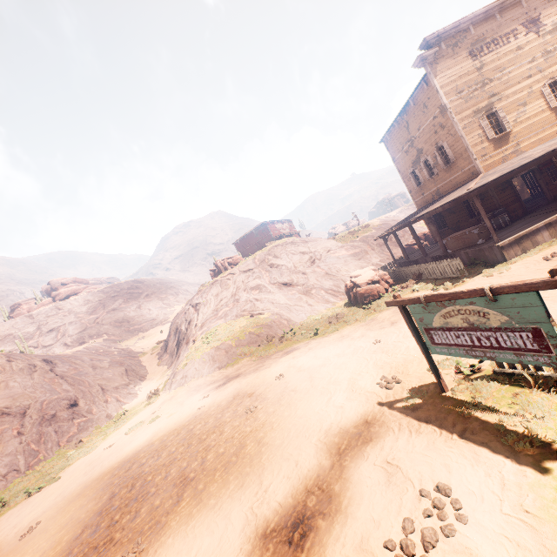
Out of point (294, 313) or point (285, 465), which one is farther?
point (294, 313)

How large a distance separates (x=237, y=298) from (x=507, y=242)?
69.6 ft

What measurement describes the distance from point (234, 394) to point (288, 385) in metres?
3.58

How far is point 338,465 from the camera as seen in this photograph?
5.48m

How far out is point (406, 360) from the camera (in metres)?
8.35

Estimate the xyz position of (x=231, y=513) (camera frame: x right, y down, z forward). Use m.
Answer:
(-0.94, 4.74, 5.63)

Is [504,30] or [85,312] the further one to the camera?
[85,312]

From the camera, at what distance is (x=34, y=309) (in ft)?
186

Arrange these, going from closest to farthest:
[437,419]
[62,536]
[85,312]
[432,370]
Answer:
[437,419], [432,370], [62,536], [85,312]

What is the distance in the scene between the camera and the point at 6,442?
18.0 metres

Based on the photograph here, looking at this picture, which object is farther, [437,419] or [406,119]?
[406,119]

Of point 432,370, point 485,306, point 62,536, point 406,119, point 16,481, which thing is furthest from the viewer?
point 406,119

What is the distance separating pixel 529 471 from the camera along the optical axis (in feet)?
12.1

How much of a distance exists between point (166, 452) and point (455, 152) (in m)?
22.3

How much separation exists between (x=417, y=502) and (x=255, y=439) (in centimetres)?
520

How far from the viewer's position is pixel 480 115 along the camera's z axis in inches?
648

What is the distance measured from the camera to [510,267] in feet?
37.9

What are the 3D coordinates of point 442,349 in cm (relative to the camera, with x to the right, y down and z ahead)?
(322, 139, 547)

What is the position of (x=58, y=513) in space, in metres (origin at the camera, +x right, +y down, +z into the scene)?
(-7.76, 8.28, 9.83)

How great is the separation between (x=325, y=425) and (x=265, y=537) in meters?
2.88

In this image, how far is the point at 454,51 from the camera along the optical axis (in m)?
16.6

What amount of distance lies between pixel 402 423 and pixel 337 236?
4098 centimetres

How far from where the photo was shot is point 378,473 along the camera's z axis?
4801mm
